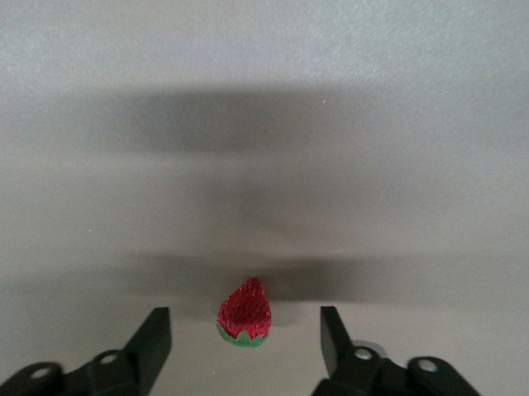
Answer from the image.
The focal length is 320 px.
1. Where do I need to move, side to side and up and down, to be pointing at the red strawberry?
Left: 0.1 centimetres; down: 0.5 centimetres.
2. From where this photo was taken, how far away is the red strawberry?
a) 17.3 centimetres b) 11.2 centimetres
a
